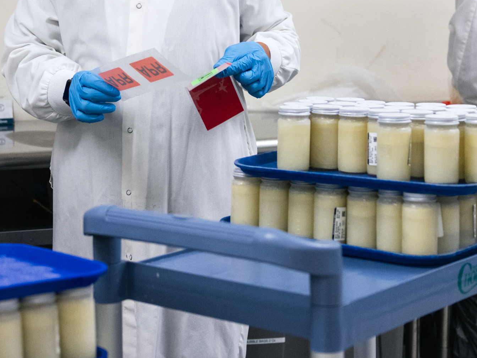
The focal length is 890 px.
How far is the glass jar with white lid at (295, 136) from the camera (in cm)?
155.2
